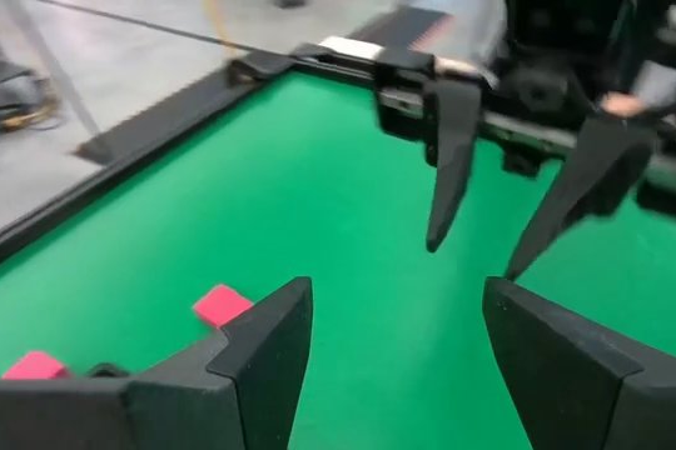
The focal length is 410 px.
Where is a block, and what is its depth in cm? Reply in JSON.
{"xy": [222, 305], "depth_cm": 33.8}
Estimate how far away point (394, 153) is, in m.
0.533
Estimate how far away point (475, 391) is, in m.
0.306
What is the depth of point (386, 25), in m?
3.403
